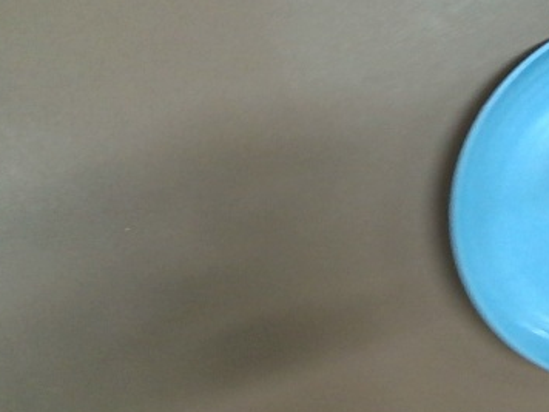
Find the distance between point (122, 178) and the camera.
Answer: 34.1 centimeters
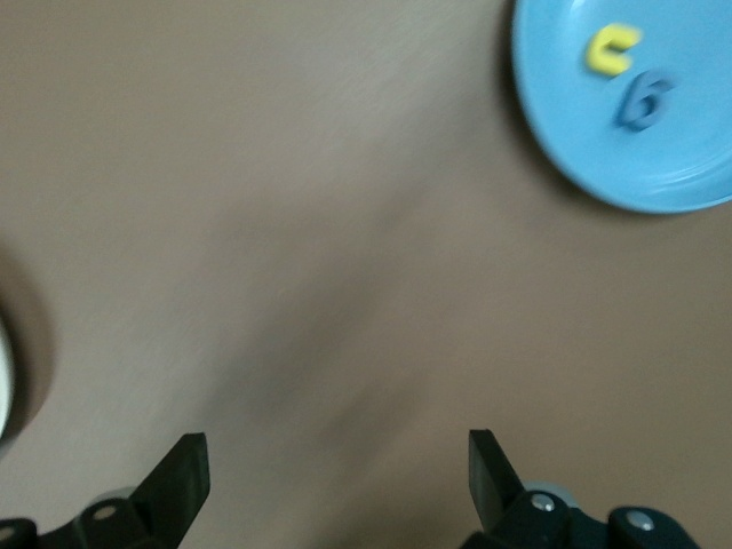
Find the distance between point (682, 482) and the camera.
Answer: 33.7 centimeters
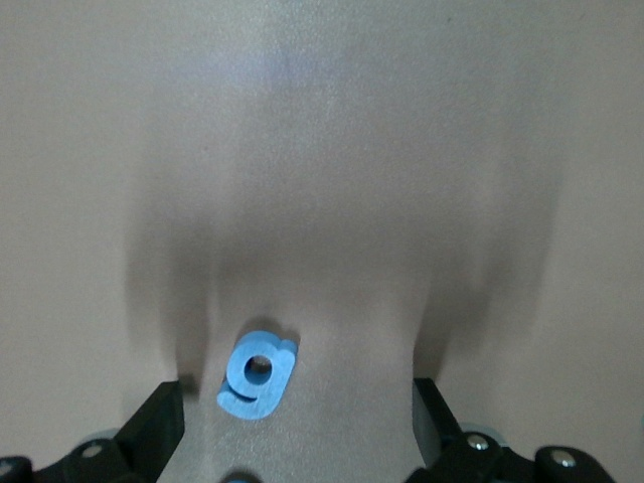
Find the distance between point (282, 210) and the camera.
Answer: 14.3 centimeters
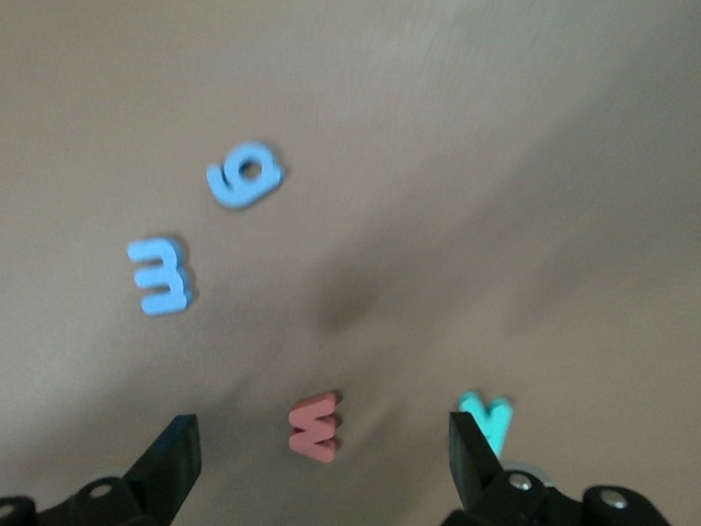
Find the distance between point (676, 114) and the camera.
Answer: 19.4 centimeters
